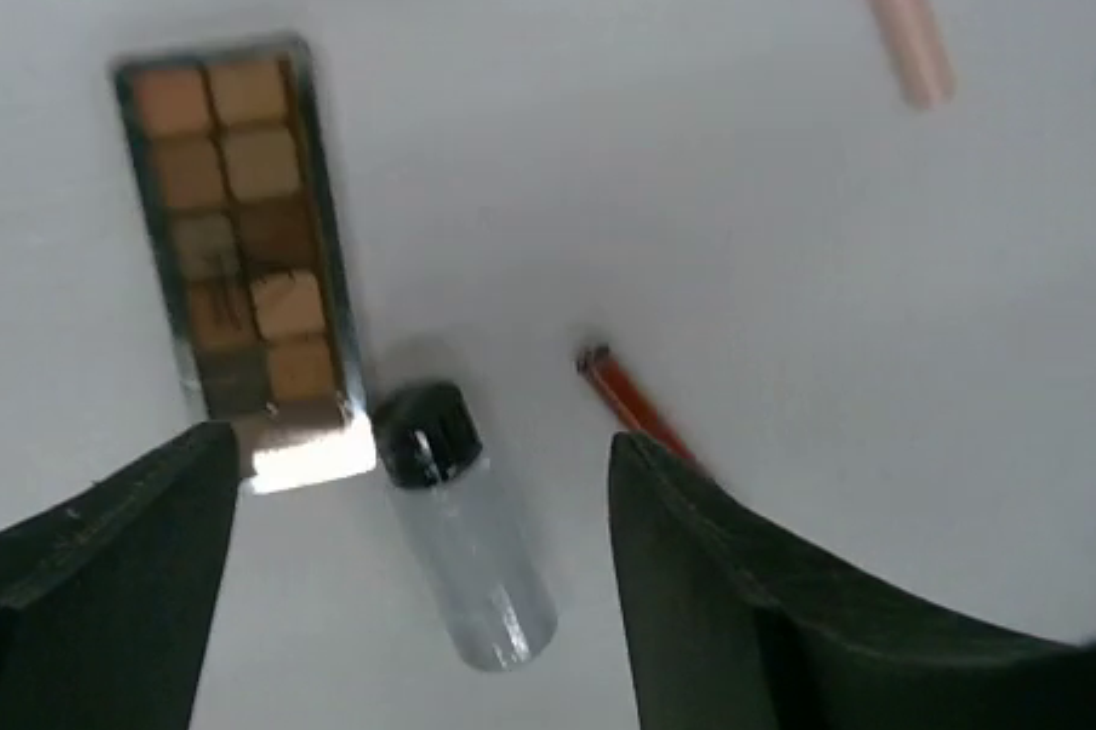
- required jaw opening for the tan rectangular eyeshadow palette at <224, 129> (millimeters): 50
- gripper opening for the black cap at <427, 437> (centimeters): 2.8
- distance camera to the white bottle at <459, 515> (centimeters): 27.9
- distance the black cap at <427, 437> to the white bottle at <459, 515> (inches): 1.1
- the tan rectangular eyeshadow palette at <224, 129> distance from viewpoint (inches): 10.0
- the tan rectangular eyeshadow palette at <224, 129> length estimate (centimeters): 13.0
